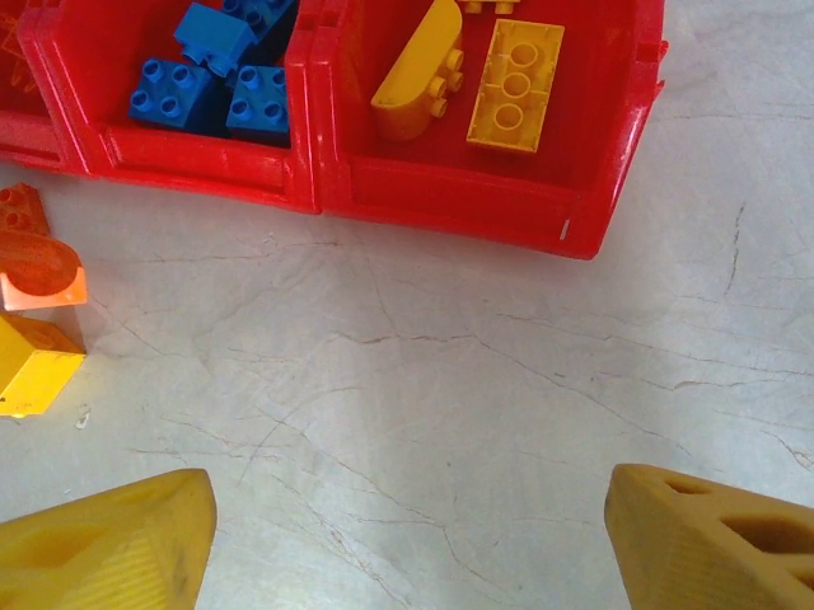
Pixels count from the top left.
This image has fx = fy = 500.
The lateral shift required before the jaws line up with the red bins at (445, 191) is 0.016 metres right.
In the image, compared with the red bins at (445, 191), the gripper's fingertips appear lower.
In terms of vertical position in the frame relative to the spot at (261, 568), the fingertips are further up.
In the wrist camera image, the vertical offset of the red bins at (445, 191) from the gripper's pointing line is 0.025 metres up.
